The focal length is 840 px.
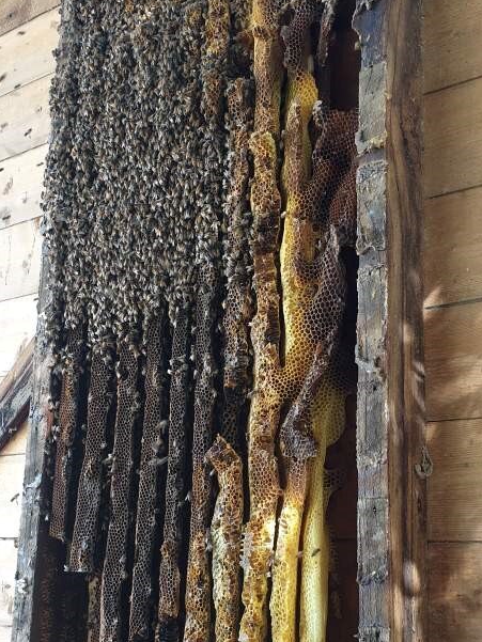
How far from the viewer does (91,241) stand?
1574 millimetres

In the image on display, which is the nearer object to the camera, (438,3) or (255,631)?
(255,631)

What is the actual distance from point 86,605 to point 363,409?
2.15ft

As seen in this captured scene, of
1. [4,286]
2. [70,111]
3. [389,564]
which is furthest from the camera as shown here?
[4,286]

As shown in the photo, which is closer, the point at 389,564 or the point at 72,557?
the point at 389,564

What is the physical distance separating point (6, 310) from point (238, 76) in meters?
0.87

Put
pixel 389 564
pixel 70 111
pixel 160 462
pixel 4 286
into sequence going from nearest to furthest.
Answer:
pixel 389 564 → pixel 160 462 → pixel 70 111 → pixel 4 286

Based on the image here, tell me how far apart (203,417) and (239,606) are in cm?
30

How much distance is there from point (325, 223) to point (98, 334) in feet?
1.51

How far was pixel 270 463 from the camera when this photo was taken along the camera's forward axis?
49.0 inches

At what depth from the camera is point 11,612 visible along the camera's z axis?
1796 mm

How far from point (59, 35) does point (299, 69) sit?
29.0 inches

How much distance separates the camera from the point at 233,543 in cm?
124

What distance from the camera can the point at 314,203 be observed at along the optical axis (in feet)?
4.41

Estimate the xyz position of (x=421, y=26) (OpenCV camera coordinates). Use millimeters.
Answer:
(305, -494, 1462)

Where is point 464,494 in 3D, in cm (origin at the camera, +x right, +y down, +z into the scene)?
(32, 25, 119)

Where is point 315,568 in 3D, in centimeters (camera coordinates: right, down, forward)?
(11, 36, 119)

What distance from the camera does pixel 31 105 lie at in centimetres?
216

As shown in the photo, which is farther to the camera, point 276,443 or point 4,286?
point 4,286

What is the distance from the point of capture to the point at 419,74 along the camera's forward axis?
4.67 ft

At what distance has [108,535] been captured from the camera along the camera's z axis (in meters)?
1.39

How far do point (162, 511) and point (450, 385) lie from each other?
1.64 feet

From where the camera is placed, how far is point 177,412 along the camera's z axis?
1370 millimetres
